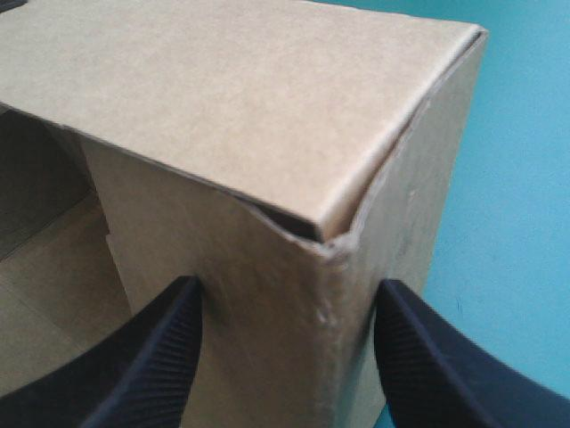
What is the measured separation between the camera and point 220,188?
0.087 metres

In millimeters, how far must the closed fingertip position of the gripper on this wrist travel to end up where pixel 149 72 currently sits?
78

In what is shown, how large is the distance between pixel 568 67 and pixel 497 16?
7.5 cm

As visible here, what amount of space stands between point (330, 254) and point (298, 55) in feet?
0.224

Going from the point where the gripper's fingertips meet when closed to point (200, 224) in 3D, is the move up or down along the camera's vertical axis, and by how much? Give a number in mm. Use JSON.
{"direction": "up", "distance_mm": 25}

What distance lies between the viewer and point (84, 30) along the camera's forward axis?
156 millimetres

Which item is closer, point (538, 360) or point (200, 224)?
point (200, 224)

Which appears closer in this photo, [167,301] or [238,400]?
[167,301]

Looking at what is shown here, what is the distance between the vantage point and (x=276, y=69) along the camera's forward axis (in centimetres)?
12.0

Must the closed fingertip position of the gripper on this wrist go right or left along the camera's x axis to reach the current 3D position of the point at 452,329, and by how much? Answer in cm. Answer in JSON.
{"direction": "right", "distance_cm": 3.4}

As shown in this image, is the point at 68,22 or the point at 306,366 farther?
the point at 68,22

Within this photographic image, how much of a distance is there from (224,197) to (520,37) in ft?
1.142

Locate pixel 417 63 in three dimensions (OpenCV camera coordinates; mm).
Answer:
(34, -33, 114)

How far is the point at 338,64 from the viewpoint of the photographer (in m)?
0.119

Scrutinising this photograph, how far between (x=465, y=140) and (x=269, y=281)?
0.852 feet

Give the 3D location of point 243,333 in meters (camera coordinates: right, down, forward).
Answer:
(-0.010, 0.036, 0.114)

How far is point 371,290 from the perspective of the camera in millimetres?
108

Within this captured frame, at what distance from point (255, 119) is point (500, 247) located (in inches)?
8.58

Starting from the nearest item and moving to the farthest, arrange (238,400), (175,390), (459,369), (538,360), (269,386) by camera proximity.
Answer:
(459,369) → (175,390) → (269,386) → (238,400) → (538,360)

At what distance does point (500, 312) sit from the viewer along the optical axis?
24.6 centimetres

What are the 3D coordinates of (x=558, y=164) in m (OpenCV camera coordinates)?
(0.176, -0.018, 0.284)

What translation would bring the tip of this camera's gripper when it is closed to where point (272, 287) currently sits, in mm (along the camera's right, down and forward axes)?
(-4, -12, -30)

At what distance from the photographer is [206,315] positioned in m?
0.125

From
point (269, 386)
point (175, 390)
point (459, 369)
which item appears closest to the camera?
point (459, 369)

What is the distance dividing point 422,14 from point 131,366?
0.389 m

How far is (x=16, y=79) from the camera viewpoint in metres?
0.134

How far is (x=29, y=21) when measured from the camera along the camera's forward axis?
0.171 meters
